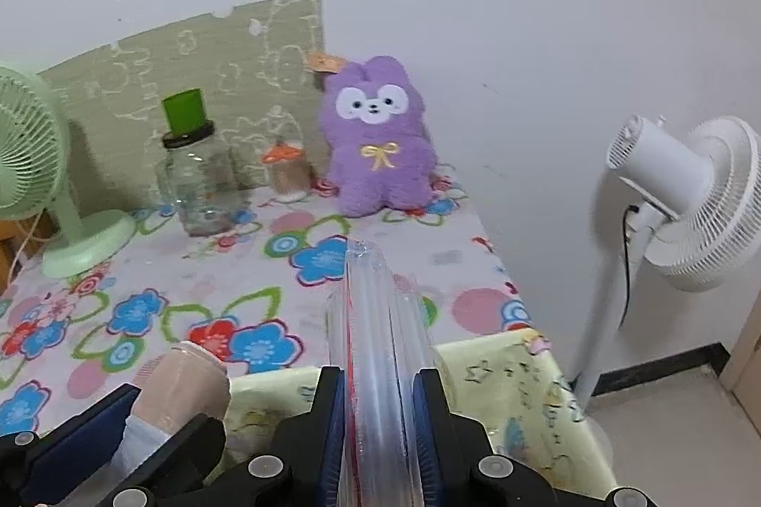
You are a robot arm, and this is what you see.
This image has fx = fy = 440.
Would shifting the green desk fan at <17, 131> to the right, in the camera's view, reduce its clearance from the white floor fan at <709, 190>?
Yes.
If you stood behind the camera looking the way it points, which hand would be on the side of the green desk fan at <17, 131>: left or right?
Left.
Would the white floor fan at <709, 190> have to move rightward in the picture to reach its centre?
No.
